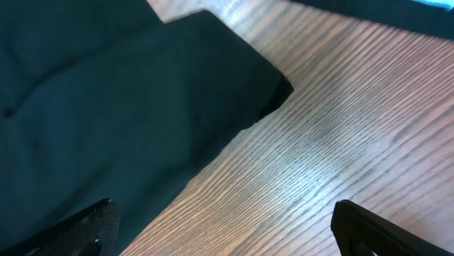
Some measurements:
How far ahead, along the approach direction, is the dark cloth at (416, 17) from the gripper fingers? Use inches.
That'd be 4.0 in.
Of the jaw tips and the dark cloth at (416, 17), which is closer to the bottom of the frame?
The jaw tips are closer to the bottom edge than the dark cloth at (416, 17).
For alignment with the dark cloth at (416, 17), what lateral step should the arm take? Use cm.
I'd say 13.0 cm right.
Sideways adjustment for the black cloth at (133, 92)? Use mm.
I'd say 83 mm left.
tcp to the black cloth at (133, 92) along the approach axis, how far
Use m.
0.127 m from the fingertips.
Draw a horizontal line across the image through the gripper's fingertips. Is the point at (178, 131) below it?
No.
